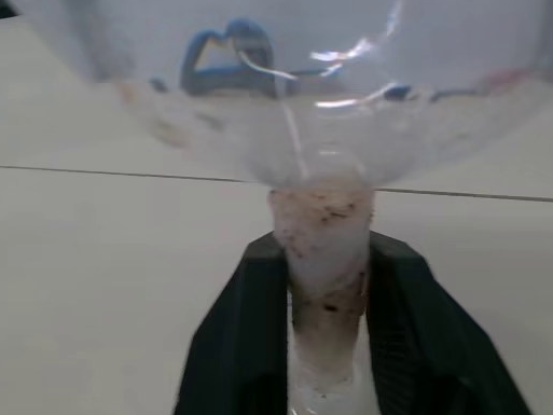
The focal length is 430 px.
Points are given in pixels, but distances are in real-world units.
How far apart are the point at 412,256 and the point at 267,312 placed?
0.029 meters

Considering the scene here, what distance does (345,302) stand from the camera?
0.267ft

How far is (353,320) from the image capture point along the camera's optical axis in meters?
0.086

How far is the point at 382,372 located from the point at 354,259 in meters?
0.021

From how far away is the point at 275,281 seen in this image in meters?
0.071

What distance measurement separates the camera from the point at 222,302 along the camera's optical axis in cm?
7.1

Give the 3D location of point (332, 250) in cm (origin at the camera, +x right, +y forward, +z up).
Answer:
(1.0, 7.4, -0.8)

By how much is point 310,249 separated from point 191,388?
0.030m

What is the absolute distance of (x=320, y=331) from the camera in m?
0.086

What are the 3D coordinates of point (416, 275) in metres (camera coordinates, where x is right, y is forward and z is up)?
(0.024, 0.072, -0.012)

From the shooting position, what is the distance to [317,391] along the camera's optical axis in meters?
0.102

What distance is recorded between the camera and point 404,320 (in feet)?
0.214

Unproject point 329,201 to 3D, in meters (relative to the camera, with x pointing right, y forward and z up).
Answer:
(0.009, 0.069, 0.001)

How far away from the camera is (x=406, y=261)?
75 mm

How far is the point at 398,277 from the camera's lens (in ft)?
0.234

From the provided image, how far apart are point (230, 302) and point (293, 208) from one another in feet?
0.062
